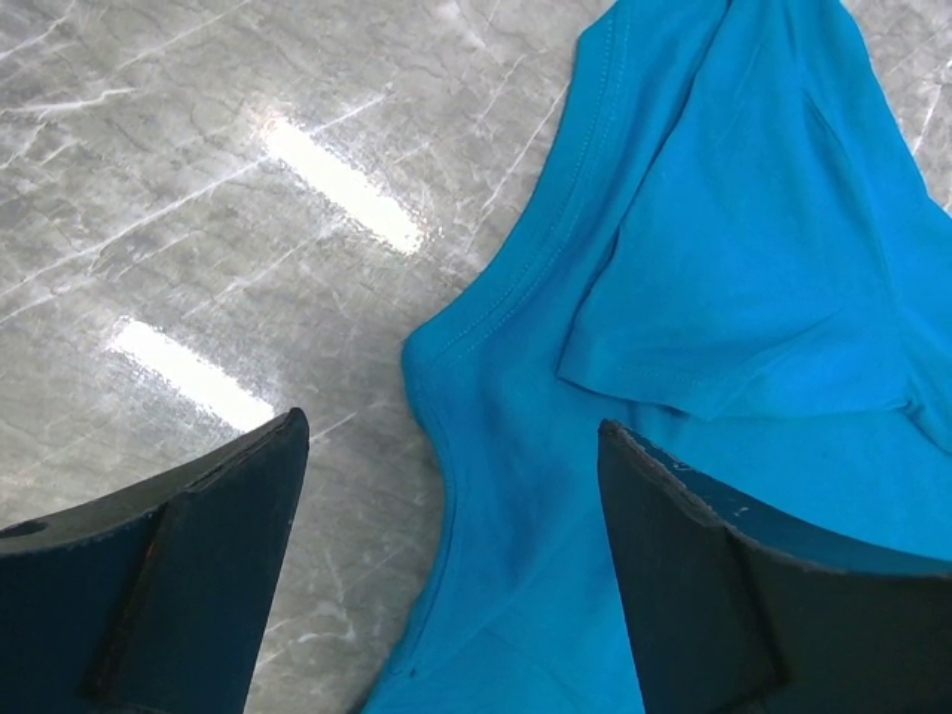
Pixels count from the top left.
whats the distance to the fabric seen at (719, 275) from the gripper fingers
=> 17.9cm.
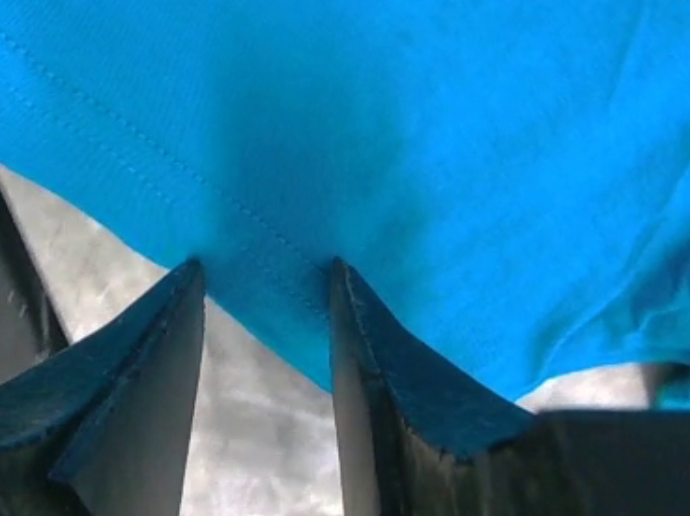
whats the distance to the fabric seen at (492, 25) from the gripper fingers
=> 6.6cm.
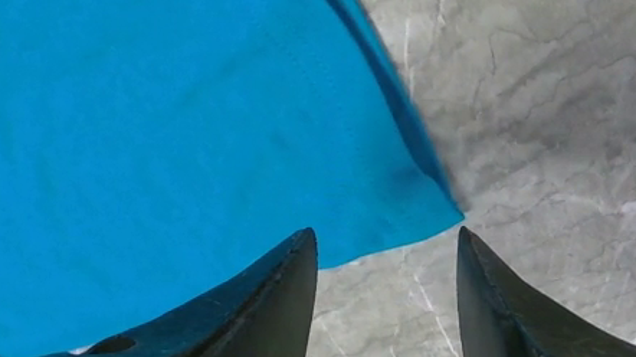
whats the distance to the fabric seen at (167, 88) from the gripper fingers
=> 9.3cm.
